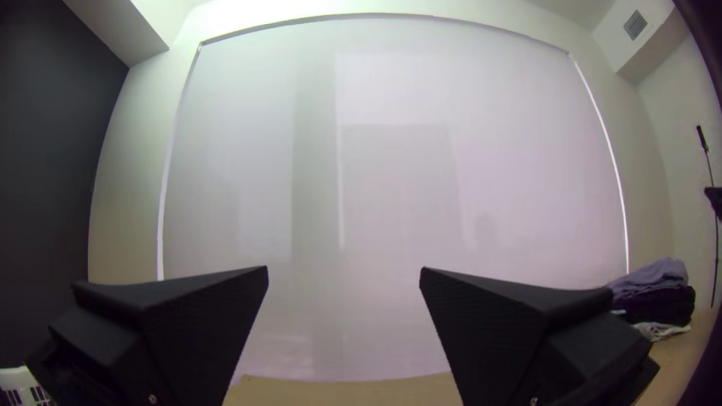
From the look of it, the spot at <512, 52> is 80.8 centimeters from the camera.
From where the picture was taken, the spot at <220, 13> is about 89.4 centimeters away.
Of the spot at <550, 159> and the spot at <268, 362>, the lower depth value goes to the spot at <268, 362>.
The distance between the lens and the spot at <217, 28> is 87.2 centimeters.
In this image, the depth of the spot at <390, 161> is roughly 72.5 centimeters.
Along the camera's viewing axis, the spot at <286, 119> is 76.4 centimeters out.
